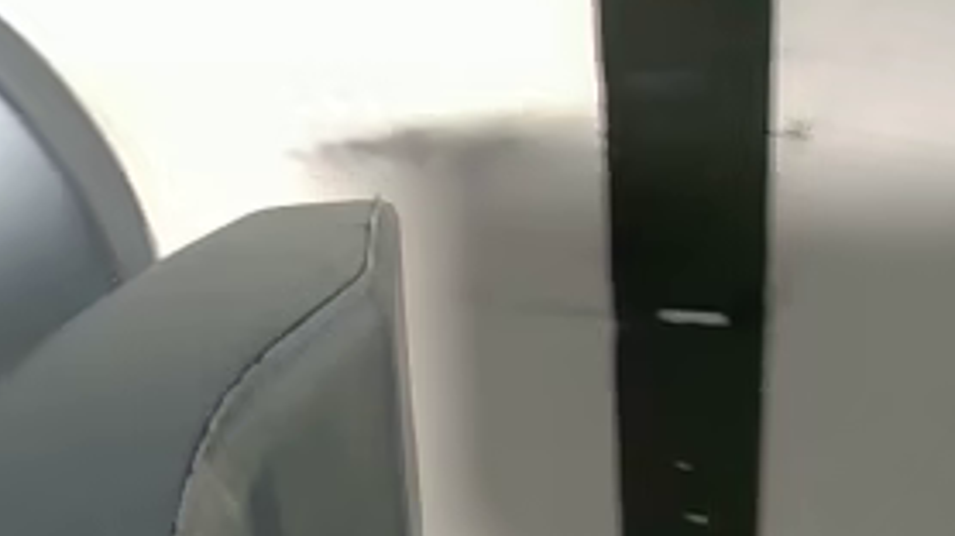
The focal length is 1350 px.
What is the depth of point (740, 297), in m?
0.172
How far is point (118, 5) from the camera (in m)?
0.171
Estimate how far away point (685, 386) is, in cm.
18.1
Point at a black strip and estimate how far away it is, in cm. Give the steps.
Pixel: (685, 132)
Endpoints: (606, 149), (771, 149)
Size in the image = 771 − 606 = 165 px
Physical size ≈ 1.9 cm
Depth = focal length × physical size / size in the image = 1350 × 1.9 / 165 = 15.5 cm
